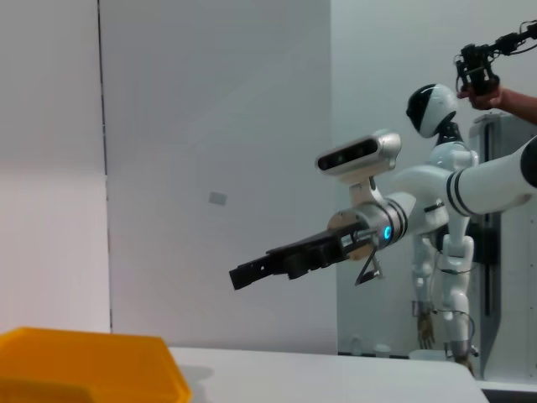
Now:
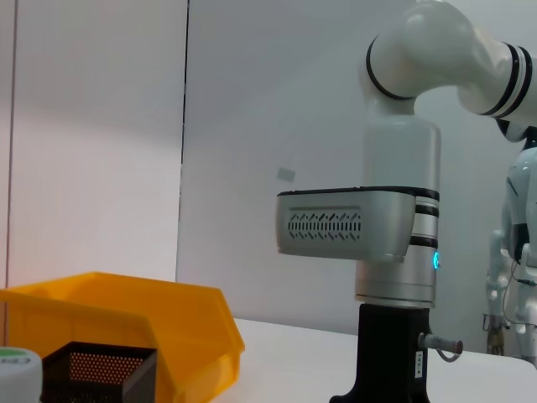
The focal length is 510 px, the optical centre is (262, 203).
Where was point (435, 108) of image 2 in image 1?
[353, 107]
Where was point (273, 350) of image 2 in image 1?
[219, 383]
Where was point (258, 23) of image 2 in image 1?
[178, 45]
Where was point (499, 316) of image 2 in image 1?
[426, 302]
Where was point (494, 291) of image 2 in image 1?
[420, 279]
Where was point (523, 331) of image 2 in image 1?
[450, 317]
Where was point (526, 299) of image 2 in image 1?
[450, 287]
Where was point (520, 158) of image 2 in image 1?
[434, 153]
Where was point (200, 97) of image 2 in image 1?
[122, 124]
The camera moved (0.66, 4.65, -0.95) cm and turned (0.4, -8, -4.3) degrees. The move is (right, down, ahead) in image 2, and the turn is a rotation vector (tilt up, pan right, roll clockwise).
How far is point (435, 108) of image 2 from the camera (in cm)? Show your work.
Match in image 1: (353, 107)
Lens distortion: small
Corrected for the turn = (353, 107) rotated by (-0.4, 8, 4.3) degrees = (436, 117)
Shift in y = 117 - 108 = 9 px, too small to triangulate
Depth by eye: about 263.5 cm
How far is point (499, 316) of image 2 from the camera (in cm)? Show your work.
Match in image 1: (426, 302)
Lens distortion: small
Corrected for the turn = (426, 302) rotated by (-0.4, 8, 4.3) degrees = (500, 327)
Shift in y = 327 - 316 = 11 px
Pixels from centre = 327 - 203 = 124 px
Depth = (focal length * move down - pixels from centre * move ahead) / shift = (510 * 4.65 - 124 * (-0.95)) / 11 = (2371.5 - (-117.8)) / 11 = 2489.3 / 11 = 226.3 cm
